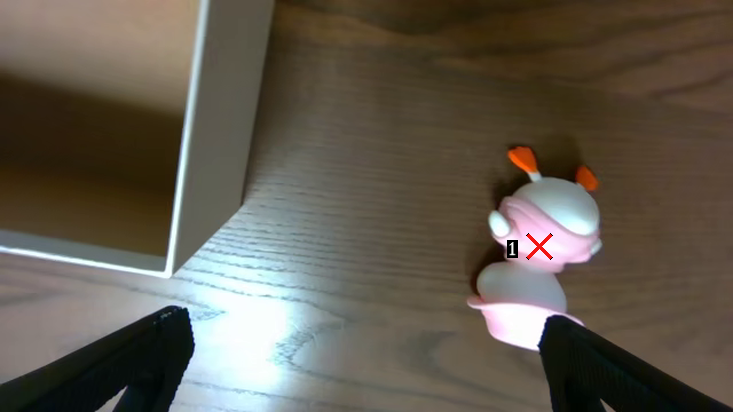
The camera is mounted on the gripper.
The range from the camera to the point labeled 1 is 21 centimetres.
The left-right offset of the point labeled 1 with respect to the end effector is 10 centimetres to the right.
